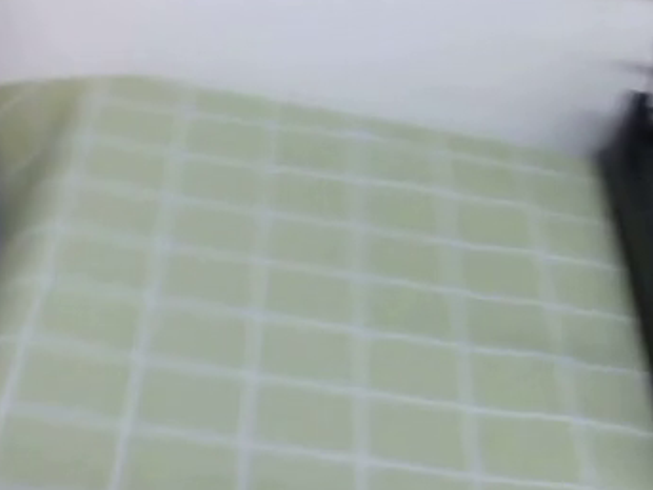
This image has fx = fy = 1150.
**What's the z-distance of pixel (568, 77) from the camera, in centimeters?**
71.1 centimeters

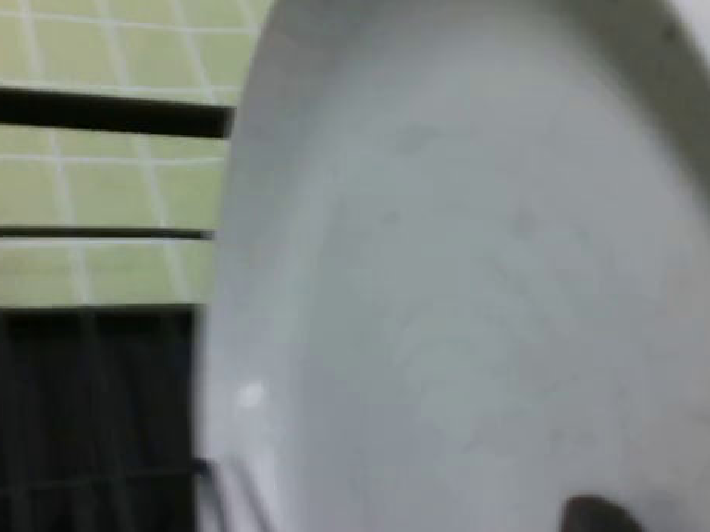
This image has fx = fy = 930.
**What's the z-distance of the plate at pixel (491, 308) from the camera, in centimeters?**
18.0 centimeters

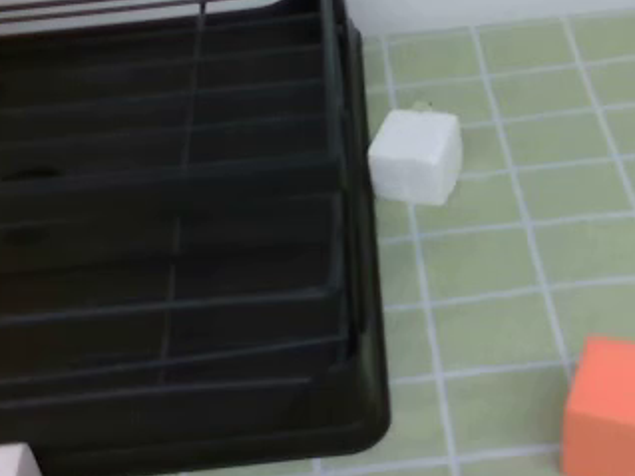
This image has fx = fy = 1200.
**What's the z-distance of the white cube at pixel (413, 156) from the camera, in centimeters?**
53.6 centimeters

